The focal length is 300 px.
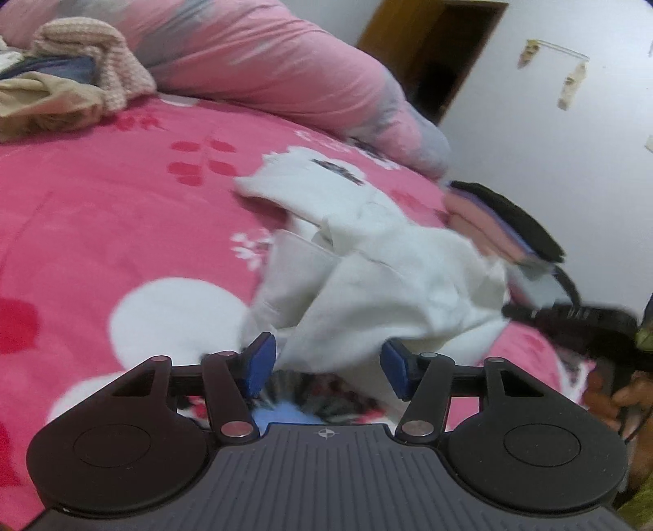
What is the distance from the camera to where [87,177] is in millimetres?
232

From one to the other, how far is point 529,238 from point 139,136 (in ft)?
2.363

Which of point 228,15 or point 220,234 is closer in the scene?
point 220,234

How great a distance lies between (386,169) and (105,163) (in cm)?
74.0

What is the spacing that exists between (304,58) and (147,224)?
0.585 m

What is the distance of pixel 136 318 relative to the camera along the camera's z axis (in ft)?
0.518

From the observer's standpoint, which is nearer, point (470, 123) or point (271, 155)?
point (271, 155)

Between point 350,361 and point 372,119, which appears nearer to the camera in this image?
point 350,361

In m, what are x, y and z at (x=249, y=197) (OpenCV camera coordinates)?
(-0.093, -0.085, 0.351)

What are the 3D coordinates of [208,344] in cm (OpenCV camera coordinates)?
(-7.2, 4.5, 17.2)

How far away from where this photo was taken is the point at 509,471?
1.65 inches

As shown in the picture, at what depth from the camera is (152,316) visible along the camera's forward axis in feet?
0.543

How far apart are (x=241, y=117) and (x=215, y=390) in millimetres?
669

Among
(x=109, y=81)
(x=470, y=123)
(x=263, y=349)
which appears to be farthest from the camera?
(x=470, y=123)

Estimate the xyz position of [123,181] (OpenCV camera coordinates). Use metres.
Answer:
(-0.214, -0.091, 0.259)

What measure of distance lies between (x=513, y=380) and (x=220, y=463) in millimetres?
84

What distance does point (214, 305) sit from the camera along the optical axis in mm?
198

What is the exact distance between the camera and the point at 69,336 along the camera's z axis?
0.400ft

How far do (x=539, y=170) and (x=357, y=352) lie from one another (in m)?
1.722

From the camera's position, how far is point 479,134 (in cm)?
165.9

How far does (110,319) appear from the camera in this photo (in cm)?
14.7

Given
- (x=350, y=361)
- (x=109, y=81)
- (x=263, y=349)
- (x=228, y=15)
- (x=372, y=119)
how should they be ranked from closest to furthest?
(x=263, y=349) → (x=350, y=361) → (x=109, y=81) → (x=228, y=15) → (x=372, y=119)

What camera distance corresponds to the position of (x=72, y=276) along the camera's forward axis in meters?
0.150
